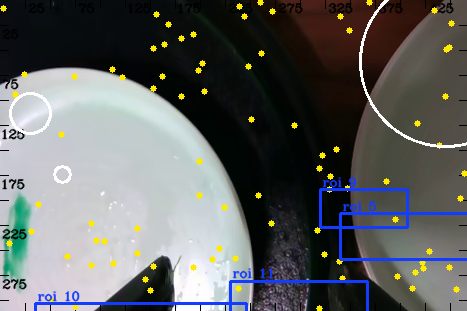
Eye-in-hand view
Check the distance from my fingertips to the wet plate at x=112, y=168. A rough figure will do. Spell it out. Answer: Ten centimetres.
